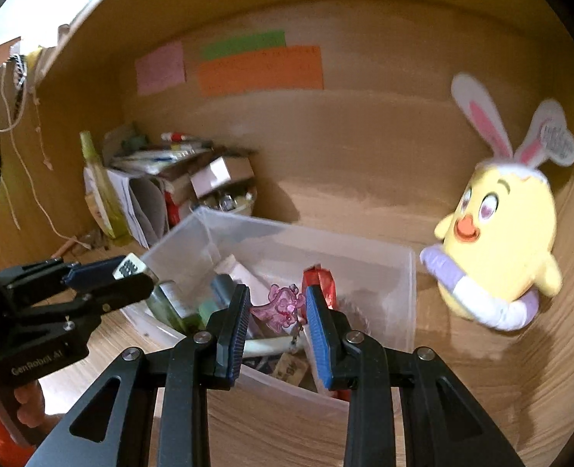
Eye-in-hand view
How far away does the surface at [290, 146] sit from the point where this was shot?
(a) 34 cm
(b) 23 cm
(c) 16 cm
(a) 34 cm
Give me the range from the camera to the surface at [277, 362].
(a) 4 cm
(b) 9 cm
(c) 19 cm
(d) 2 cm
(c) 19 cm
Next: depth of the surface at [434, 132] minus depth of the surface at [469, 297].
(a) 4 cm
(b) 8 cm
(b) 8 cm
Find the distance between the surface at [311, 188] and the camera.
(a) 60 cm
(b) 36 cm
(b) 36 cm
